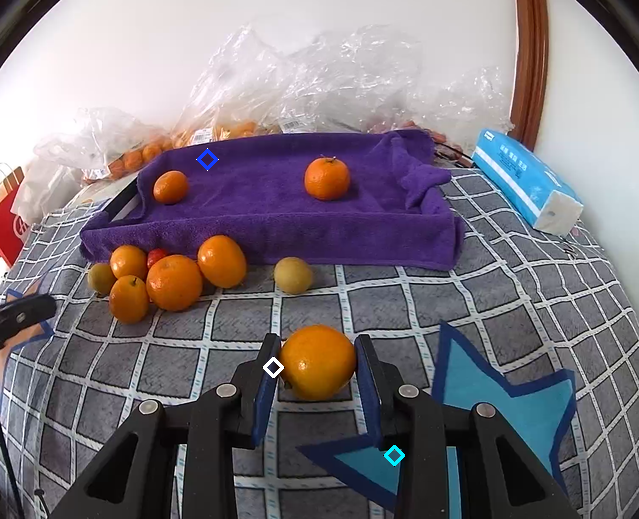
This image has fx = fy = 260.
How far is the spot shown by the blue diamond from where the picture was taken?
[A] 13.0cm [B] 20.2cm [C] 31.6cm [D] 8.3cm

[C] 31.6cm

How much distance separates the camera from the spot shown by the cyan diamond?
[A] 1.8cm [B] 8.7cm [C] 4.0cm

[B] 8.7cm

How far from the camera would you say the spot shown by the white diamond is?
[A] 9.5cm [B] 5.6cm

[A] 9.5cm

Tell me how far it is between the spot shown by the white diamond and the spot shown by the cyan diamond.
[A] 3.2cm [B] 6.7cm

[B] 6.7cm

